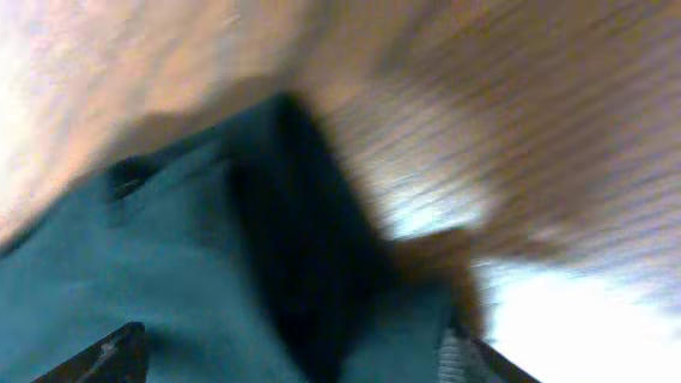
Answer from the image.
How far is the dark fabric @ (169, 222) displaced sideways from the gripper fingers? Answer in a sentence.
In the left-right direction, the dark fabric @ (169, 222) is displaced from the claw by 4.5 cm to the left.
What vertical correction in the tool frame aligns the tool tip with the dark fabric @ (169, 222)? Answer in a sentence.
The TCP, moving up or down in the tool frame to center on the dark fabric @ (169, 222), needs to go 1.1 cm up.
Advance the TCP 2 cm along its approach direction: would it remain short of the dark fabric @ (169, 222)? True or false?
True.
